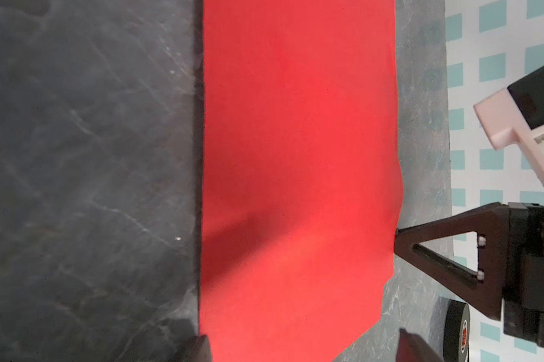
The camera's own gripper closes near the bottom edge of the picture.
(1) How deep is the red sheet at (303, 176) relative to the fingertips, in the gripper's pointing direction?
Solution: 6.3 centimetres forward.
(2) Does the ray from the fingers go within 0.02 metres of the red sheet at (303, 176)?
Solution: No
